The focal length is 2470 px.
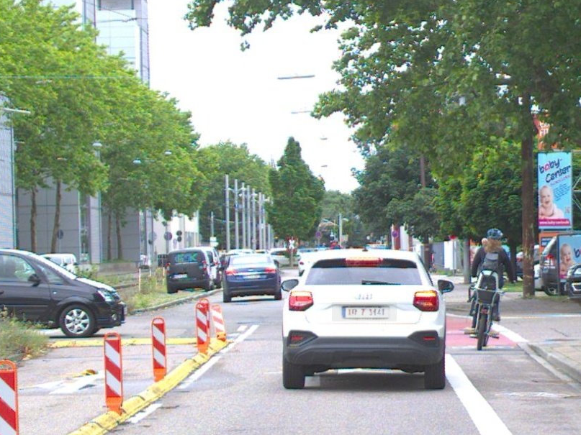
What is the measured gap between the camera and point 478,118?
5933cm

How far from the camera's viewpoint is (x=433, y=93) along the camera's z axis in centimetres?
6343

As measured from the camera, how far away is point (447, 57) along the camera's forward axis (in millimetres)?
59472

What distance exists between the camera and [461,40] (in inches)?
2360

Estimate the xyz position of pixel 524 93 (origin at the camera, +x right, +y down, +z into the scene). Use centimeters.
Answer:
(532, -279, 5601)

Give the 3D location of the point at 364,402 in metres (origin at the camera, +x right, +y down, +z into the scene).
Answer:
(0.75, 1.85, 24.74)

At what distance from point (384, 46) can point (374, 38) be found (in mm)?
4040

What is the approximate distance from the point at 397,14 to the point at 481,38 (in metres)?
5.71

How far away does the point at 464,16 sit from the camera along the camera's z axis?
5310 cm

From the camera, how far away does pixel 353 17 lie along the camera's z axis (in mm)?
59591

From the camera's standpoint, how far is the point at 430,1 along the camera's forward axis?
5560cm

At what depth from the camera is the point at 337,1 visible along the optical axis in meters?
54.8

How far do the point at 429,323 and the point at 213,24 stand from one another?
30.9m

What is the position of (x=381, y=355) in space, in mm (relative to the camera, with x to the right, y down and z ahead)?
(949, 1437, 25817)

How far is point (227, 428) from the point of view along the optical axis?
20990 mm
